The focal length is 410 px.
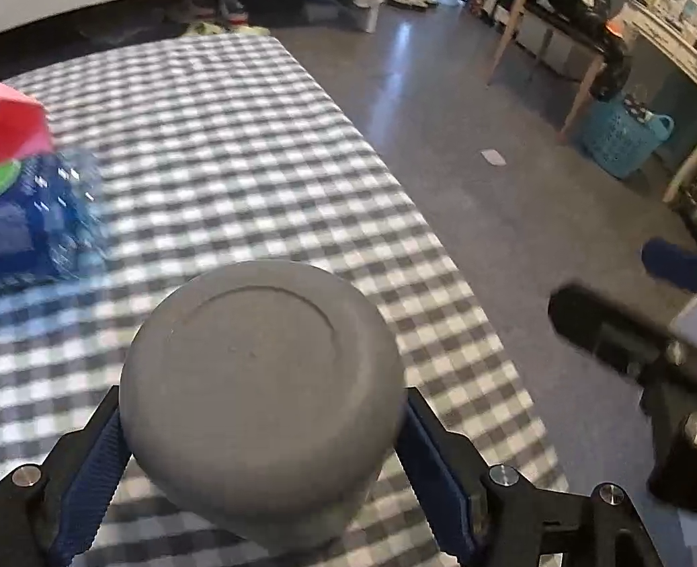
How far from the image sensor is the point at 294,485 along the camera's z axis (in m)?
0.077

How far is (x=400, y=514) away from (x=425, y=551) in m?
0.023

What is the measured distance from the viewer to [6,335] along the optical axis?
6.37 inches

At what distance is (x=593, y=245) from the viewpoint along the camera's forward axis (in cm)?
115.5

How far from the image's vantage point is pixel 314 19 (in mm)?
1640

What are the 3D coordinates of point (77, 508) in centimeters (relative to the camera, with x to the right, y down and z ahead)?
(-5.2, 4.6, 6.1)

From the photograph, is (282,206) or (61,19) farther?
(61,19)

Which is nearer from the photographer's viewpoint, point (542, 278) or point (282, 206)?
point (282, 206)

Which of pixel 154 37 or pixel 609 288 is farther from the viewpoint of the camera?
pixel 154 37

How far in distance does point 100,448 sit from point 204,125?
10.54 inches

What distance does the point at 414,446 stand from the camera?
100mm

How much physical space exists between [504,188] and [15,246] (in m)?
1.248

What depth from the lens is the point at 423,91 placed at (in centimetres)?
142.3

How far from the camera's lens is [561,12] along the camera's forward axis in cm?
123.5

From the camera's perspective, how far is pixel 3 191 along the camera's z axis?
13.7 centimetres

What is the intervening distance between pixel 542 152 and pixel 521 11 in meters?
0.581

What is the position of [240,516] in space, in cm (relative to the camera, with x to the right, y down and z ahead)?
(-2.1, 5.0, 7.7)

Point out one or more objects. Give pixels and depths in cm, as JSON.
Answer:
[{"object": "grey cup", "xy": [262, 383], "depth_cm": 8.7}]
